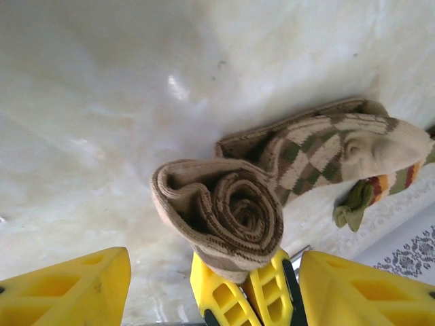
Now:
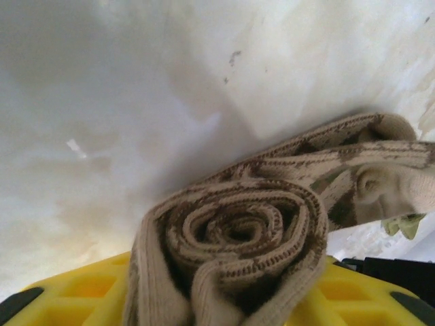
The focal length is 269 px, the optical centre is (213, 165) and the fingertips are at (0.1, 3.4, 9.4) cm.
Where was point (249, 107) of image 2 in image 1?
[228, 98]
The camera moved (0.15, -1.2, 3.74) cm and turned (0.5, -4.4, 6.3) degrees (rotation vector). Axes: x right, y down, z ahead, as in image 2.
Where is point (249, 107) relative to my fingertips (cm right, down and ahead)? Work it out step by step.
In image 1: (228, 98)
Lens distortion: small
Corrected for the turn = (228, 98) rotated by (-0.5, 4.4, -6.3) degrees = (241, 98)
Shift in y = 98 - 107 = -9 px, too small to triangulate
Depth by eye ≈ 7.9 cm
Right of the camera = (x - centre x) × depth / focal length = (249 - 213) × 7.9 / 269 = 1.1 cm
Down from the camera = (y - centre y) × depth / focal length = (107 - 165) × 7.9 / 269 = -1.7 cm
From the fingertips = (right, down, depth) - fingertips = (1.1, -1.7, 7.9) - (0.1, 3.4, 9.4) = (1.0, -5.1, -1.5) cm
Is that point where the fingertips would close? no
